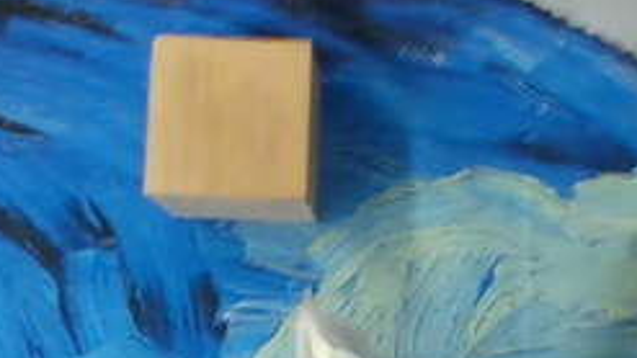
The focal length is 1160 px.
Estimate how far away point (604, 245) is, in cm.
46.4
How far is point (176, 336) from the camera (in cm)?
46.1
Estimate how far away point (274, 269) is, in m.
0.464
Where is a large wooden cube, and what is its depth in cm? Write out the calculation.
Position in the image: (235, 86)
Opposite edges: (149, 126), (316, 131)
Apparent size = √((316 - 149)² + (131 - 126)²) = 167 px
Physical size ≈ 6.0 cm
Distance from the camera = focal length × physical size / apparent size = 1160 × 6.0 / 167 = 41.7 cm
